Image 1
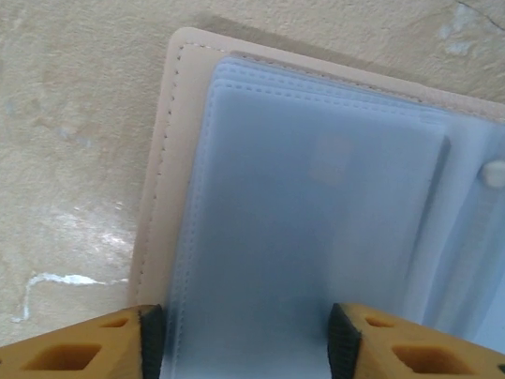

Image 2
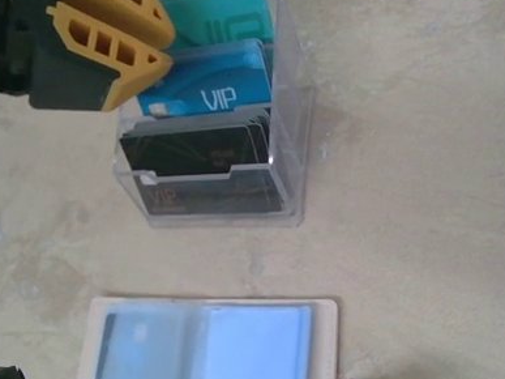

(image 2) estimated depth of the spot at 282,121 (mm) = 278
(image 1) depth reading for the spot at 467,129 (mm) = 87
